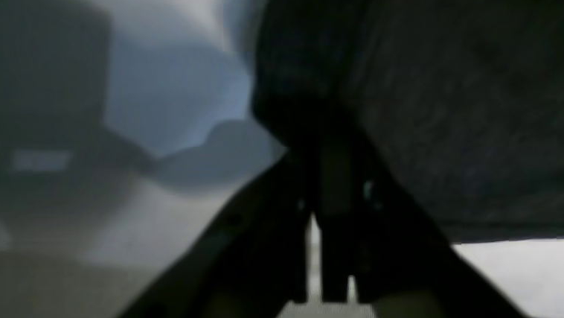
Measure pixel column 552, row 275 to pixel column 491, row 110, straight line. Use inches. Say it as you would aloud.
three inches
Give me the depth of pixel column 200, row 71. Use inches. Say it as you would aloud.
five inches
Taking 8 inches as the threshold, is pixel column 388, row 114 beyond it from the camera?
no
